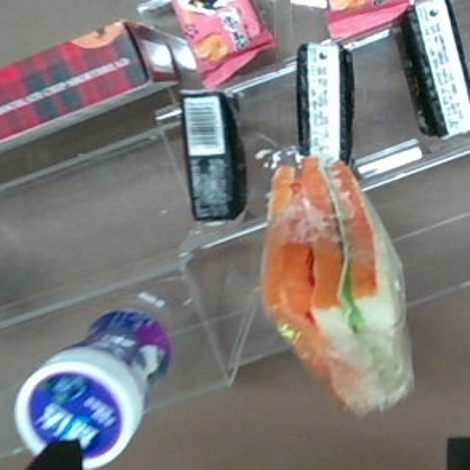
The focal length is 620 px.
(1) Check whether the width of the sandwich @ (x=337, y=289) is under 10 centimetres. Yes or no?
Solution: yes
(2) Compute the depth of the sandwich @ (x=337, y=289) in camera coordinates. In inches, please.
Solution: 9.9 inches
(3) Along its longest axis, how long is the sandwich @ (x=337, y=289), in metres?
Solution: 0.135 metres
